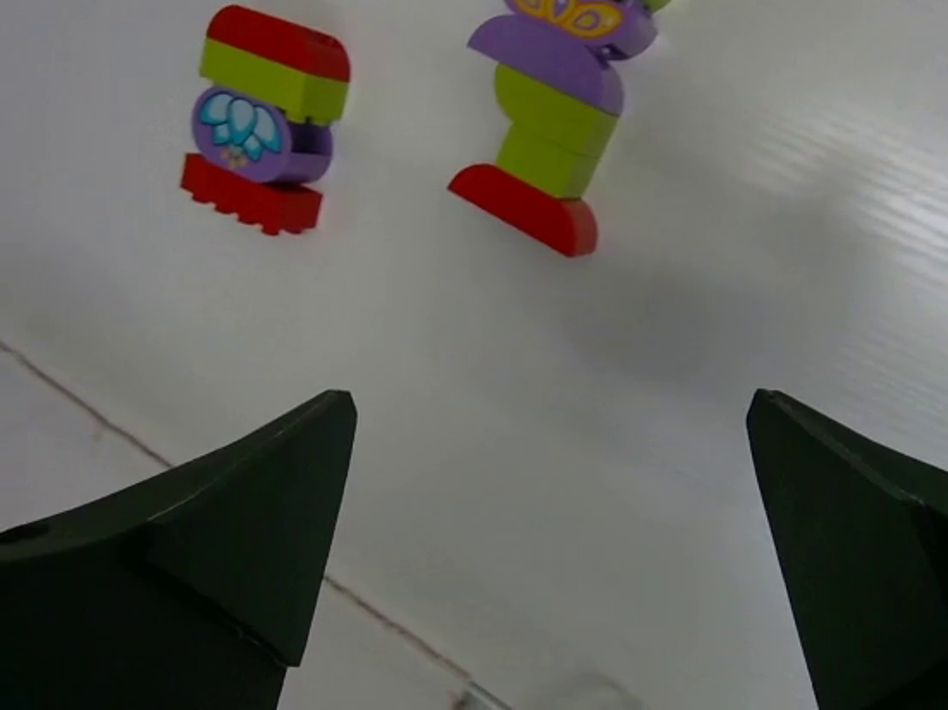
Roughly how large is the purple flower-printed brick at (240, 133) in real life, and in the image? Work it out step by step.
Real span: about 6.8 cm
Edges: (193, 115), (325, 168)
Span in pixels = sqrt((325 - 193)^2 + (168 - 115)^2) = 142 px
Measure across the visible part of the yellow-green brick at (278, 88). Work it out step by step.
Real span: about 6.9 cm
Edges: (201, 64), (342, 109)
Span in pixels = sqrt((342 - 201)^2 + (109 - 64)^2) = 148 px
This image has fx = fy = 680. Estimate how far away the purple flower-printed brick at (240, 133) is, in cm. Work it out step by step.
Depth = focal length * real span / span in pixels = 680 * 6.8 / 142 = 32.6 cm
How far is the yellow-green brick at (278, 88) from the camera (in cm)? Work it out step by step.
Depth = focal length * real span / span in pixels = 680 * 6.9 / 148 = 31.7 cm
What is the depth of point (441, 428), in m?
0.34
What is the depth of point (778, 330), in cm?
27.9
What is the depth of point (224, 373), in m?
0.39
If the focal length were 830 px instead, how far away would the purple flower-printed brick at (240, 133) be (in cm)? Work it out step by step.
Depth = focal length * real span / span in pixels = 830 * 6.8 / 142 = 39.7 cm
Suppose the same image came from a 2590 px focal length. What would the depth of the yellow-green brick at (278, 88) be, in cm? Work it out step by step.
Depth = focal length * real span / span in pixels = 2590 * 6.9 / 148 = 120.8 cm
